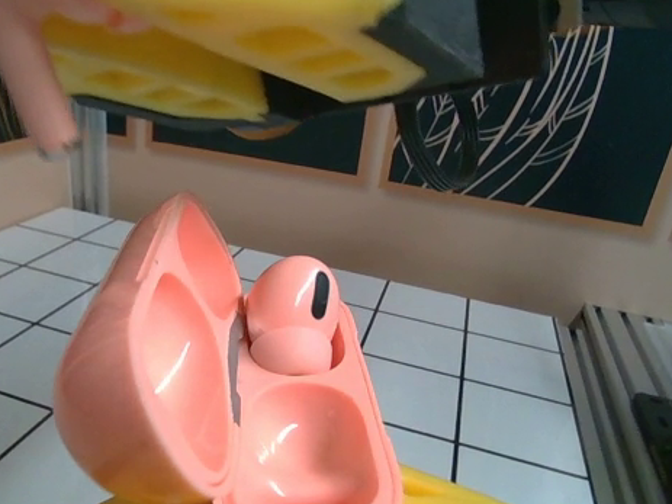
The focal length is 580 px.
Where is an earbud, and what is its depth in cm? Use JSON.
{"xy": [291, 307], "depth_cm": 8.6}
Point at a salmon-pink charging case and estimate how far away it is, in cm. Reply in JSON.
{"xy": [301, 477], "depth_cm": 7.1}
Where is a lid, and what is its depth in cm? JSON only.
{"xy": [142, 404], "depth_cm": 5.5}
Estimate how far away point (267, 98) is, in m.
0.119
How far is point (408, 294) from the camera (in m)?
0.704
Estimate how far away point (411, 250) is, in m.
0.776
